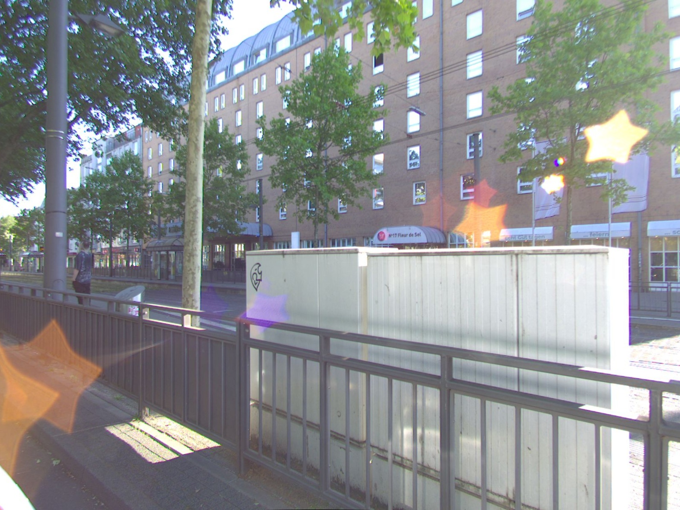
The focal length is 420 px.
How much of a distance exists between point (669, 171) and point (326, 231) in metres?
24.4

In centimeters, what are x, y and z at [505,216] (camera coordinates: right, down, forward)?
(1085, -248, 2834)

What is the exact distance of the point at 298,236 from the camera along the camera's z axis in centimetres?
4108

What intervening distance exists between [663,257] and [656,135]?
20380 millimetres

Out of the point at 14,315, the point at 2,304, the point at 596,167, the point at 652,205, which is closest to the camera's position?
the point at 14,315

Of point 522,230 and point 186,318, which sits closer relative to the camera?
point 186,318

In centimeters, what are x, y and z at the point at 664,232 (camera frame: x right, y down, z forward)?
(1683, -114, 2279)

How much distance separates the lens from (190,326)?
9.46 metres

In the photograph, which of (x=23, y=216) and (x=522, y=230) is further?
(x=23, y=216)

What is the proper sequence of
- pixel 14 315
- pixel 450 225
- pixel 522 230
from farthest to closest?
pixel 450 225 → pixel 522 230 → pixel 14 315

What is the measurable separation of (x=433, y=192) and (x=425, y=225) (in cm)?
244

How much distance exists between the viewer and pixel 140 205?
3779cm

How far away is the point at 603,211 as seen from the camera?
2481 centimetres

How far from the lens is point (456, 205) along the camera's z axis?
30594mm

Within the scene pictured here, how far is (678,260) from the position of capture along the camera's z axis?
2291 centimetres

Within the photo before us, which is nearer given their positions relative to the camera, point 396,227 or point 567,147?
point 567,147

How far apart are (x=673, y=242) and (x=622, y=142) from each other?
1283 cm

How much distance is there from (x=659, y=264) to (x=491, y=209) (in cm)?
1101

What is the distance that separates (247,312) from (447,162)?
21.9 meters

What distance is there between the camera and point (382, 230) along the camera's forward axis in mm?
31334

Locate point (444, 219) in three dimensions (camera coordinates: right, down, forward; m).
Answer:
(7.58, -2.49, 31.13)

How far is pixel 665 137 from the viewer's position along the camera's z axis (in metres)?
11.8

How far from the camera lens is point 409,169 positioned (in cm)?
3331
